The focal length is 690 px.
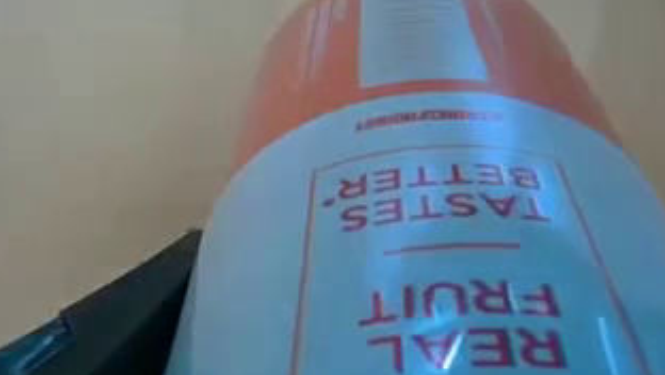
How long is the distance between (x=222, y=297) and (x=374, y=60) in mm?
37

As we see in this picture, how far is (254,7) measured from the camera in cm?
19.1

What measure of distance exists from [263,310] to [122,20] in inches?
5.62

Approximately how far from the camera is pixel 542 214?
7.0 centimetres

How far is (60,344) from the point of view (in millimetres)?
70

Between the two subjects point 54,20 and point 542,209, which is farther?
point 54,20

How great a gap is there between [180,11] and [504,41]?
118mm

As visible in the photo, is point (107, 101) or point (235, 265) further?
point (107, 101)

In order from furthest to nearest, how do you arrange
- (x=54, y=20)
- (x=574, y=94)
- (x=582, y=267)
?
1. (x=54, y=20)
2. (x=574, y=94)
3. (x=582, y=267)

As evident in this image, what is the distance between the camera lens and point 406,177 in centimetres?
7.2

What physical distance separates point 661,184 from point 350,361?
18.0 centimetres

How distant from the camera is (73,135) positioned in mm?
188

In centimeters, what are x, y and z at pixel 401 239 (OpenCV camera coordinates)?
(0.7, 0.5, 6.6)

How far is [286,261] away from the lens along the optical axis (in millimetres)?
70

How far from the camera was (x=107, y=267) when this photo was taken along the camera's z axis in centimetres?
19.1

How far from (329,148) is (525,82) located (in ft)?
0.09

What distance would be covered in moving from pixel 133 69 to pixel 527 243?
14.8 centimetres

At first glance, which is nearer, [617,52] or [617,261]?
[617,261]

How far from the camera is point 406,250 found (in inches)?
2.58

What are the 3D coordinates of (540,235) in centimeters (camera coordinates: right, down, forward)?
(2.0, 0.5, 6.7)

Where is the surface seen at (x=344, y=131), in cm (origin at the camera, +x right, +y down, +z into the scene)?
(0.1, -0.7, 8.0)

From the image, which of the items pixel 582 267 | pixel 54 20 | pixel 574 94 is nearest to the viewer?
pixel 582 267

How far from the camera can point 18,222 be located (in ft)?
0.61
